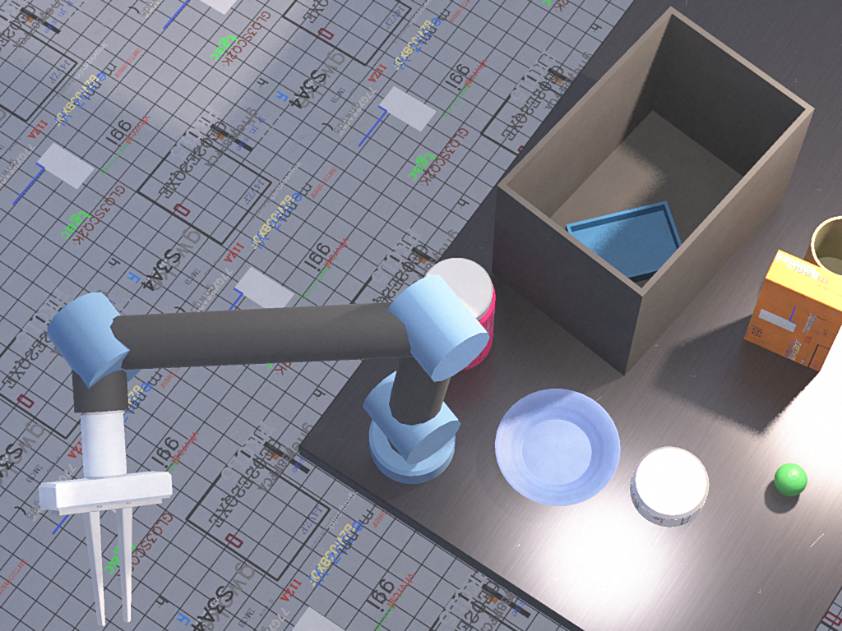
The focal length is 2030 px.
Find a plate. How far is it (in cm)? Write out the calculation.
Location: (557, 447)
Endpoints: (495, 447), (619, 447)
Span in pixels = 619 − 495 = 124 px
Actual span ≈ 13.9 cm
Distance = focal length × actual span ÷ span in pixels = 2030 × 13.9 ÷ 124 = 227.6 cm
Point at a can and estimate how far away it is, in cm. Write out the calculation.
Location: (669, 486)
Endpoints: (669, 447), (669, 526)
Span in pixels = 526 − 447 = 79 px
Actual span ≈ 8.8 cm
Distance = focal length × actual span ÷ span in pixels = 2030 × 8.8 ÷ 79 = 226.1 cm
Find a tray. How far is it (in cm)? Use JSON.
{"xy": [631, 239], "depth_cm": 239.3}
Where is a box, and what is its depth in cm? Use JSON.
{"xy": [798, 311], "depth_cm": 222.6}
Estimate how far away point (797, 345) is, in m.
2.296
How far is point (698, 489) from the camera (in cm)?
223.5
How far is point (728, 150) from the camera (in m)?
2.409
